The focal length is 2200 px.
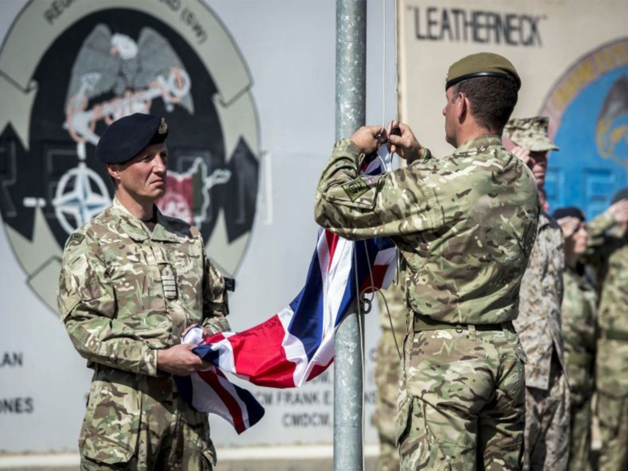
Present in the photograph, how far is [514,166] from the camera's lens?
7754 mm

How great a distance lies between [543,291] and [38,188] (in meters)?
4.02

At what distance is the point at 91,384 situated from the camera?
28.7ft

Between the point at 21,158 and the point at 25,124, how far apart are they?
0.22m

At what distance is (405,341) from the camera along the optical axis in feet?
26.0

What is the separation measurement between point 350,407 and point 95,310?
1.08 metres

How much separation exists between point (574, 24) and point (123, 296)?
10.4 meters

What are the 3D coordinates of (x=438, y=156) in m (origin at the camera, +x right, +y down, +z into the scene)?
(0.93, -0.59, 16.47)

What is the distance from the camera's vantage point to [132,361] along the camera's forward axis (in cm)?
827

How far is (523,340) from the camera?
444 inches

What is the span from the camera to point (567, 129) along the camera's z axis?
18359mm

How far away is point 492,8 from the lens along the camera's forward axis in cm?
1758

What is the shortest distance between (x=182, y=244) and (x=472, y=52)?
8583 millimetres

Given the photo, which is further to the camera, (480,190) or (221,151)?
(221,151)

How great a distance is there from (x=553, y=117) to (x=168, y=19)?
436 centimetres

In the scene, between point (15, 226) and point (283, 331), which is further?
point (15, 226)

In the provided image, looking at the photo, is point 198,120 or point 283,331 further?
point 198,120

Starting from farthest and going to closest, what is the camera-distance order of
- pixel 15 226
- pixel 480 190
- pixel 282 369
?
1. pixel 15 226
2. pixel 282 369
3. pixel 480 190

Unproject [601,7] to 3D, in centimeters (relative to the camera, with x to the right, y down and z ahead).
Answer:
(243, -192, 1858)

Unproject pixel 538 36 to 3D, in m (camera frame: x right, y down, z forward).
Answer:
(1.82, -1.61, 17.92)

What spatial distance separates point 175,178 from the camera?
15.0 m

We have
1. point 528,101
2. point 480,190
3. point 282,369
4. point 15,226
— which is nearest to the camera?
point 480,190

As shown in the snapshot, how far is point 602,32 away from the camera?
1861 centimetres
